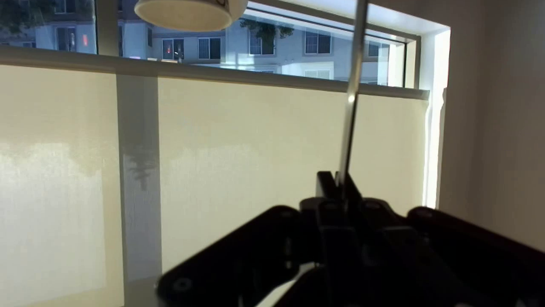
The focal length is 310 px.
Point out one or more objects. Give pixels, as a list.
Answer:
- thin handle (353,102)

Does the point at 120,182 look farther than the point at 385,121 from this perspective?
No

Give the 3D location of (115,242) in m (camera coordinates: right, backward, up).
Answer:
(-0.384, -0.752, -0.210)

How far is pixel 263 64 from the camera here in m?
1.06

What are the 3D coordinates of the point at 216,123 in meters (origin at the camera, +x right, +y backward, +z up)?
(-0.158, -0.845, 0.086)

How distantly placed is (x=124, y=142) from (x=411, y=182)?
108.2cm

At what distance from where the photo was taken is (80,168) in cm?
69.9

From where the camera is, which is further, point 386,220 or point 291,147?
point 291,147

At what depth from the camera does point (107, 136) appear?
28.34 inches

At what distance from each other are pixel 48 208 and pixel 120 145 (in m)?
0.20

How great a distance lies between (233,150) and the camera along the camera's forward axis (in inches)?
34.64

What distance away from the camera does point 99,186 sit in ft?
2.37

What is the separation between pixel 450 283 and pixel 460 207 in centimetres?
151.6

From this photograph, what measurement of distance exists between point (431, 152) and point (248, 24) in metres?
0.89

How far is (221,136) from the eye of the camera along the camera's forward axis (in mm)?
856

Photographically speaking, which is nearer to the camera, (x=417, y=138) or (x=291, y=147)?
(x=291, y=147)

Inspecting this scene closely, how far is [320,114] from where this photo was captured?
1.01m

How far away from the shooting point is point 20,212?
65.3 centimetres
